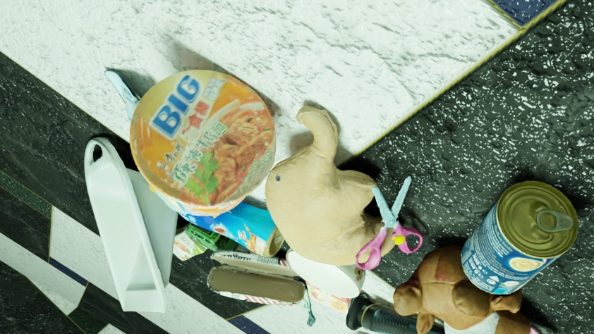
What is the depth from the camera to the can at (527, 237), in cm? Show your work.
Opposite edges: (467, 277), (566, 196)
True span parallel to the image plane ≈ 12.3 cm
Span in the image = sqrt((566 - 467)^2 + (277 - 196)^2) = 128 px
Focal length ≈ 650 px
Depth = focal length * true span / span in the image = 650 * 12.3 / 128 = 62.5 cm
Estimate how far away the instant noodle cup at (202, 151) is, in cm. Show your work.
Opposite edges: (129, 140), (276, 140)
True span parallel to the image plane ≈ 16.4 cm
Span in the image = 276 - 129 = 147 px
Depth = focal length * true span / span in the image = 650 * 16.4 / 147 = 72.5 cm
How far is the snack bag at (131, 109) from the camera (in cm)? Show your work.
Opposite edges: (110, 68), (185, 213)
True span parallel to the image plane ≈ 21.5 cm
Span in the image = sqrt((185 - 110)^2 + (213 - 68)^2) = 163 px
Depth = focal length * true span / span in the image = 650 * 21.5 / 163 = 85.7 cm
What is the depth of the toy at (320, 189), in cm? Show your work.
Opposite edges: (323, 109), (323, 263)
True span parallel to the image plane ≈ 17.6 cm
Span in the image = 263 - 109 = 154 px
Depth = focal length * true span / span in the image = 650 * 17.6 / 154 = 74.3 cm
